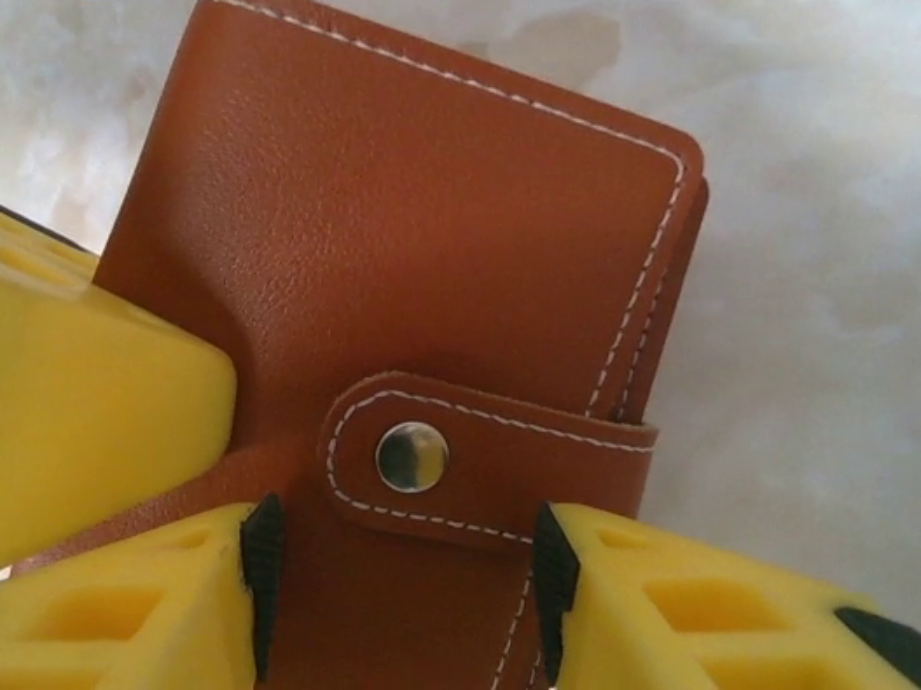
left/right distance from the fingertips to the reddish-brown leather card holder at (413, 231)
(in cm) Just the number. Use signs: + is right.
0.1
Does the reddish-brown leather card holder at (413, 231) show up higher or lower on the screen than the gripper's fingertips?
higher
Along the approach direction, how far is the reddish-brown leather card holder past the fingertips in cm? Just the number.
1.7
